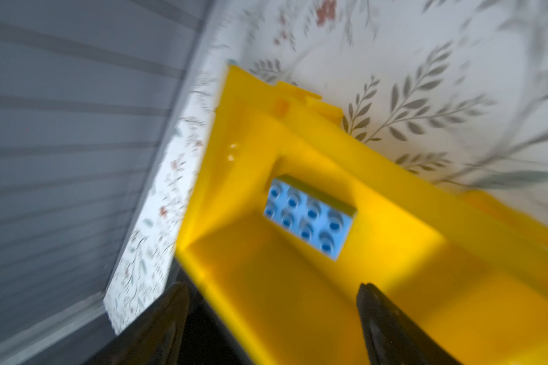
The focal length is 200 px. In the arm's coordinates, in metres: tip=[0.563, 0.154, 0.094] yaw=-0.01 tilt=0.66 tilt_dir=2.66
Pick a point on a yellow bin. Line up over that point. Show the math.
Yellow bin: at (486, 290)
Going straight down, the gripper lands at: (321, 247)
Gap right in the picture ≈ 0.086 m
Gap up in the picture ≈ -0.009 m
Picture right, in the arm's axes = (cos(yaw), sin(yaw)) = (cos(-0.01), sin(-0.01)) = (1.000, -0.010)
Picture up, in the arm's axes = (-sin(yaw), cos(yaw)) = (0.010, 1.000)
Move = gap right × picture right + gap up × picture up = 0.086 × (1.000, -0.010) + (-0.009) × (0.010, 1.000) = (0.086, -0.010) m
Target = tip + move = (0.563, 0.154) + (0.086, -0.010) = (0.649, 0.144) m
Distance to move = √(0.086² + (-0.010)²) = 0.087 m
Already lined up (within 0.02 m)? 0.087 ≥ 0.02, so no
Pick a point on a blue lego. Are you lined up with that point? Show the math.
Blue lego: at (309, 213)
Going straight down, the gripper lands at: (321, 247)
Gap right in the picture ≈ -0.010 m
Gap up in the picture ≈ 0.020 m
Picture right, in the arm's axes = (cos(yaw), sin(yaw)) = (cos(-0.01), sin(-0.01)) = (1.000, -0.010)
Picture up, in the arm's axes = (-sin(yaw), cos(yaw)) = (0.010, 1.000)
Move = gap right × picture right + gap up × picture up = -0.010 × (1.000, -0.010) + 0.020 × (0.010, 1.000) = (-0.010, 0.020) m
Target = tip + move = (0.563, 0.154) + (-0.010, 0.020) = (0.553, 0.174) m
Distance to move = √((-0.010)² + 0.020²) = 0.022 m
Lined up (within 0.02 m)? 0.022 ≥ 0.02, so no
